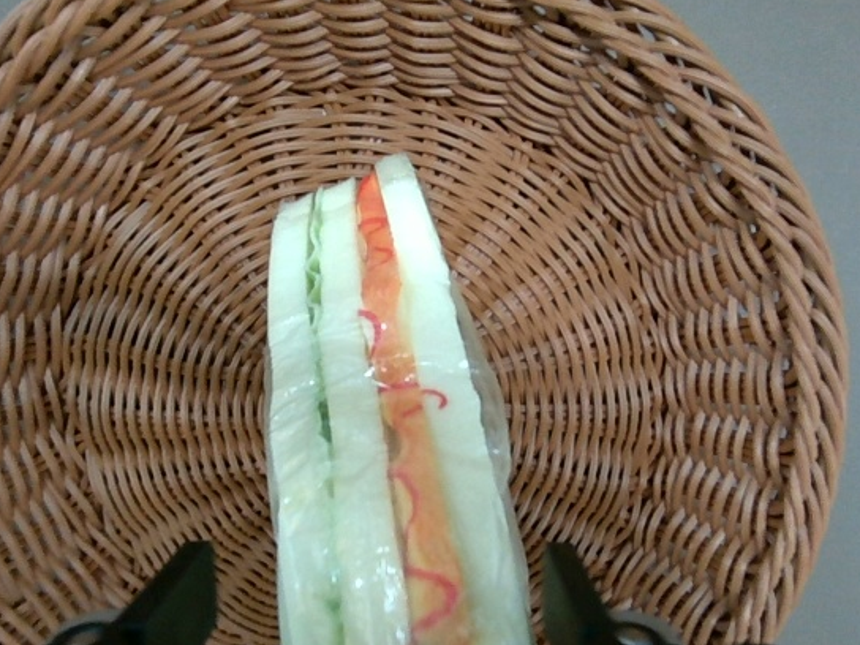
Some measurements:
* **sideways move to the basket located at 114,149 (millimetres):** left 89
* **the basket located at 114,149 height off gripper centerline, wrist view (millimetres):** up 114
* **the basket located at 114,149 forward offset from fingertips along the tool axis (millimetres):** 52
